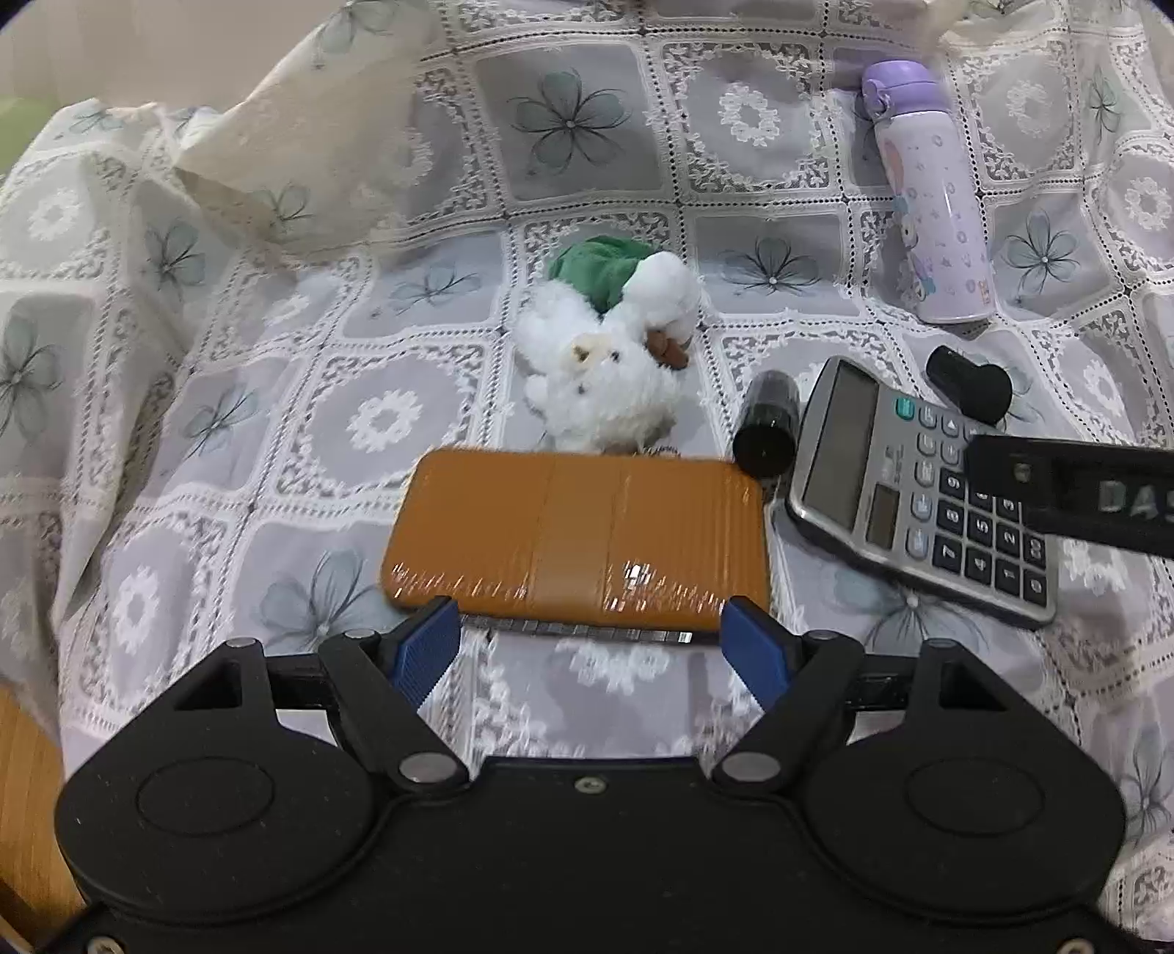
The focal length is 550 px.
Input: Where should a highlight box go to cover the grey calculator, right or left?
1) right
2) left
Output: 1
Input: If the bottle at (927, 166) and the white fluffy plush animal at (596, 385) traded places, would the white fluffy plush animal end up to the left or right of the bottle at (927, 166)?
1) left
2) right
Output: 2
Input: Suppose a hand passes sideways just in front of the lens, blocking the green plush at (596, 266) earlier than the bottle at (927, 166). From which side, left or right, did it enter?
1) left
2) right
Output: 1
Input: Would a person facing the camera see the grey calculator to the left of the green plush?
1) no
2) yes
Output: 2
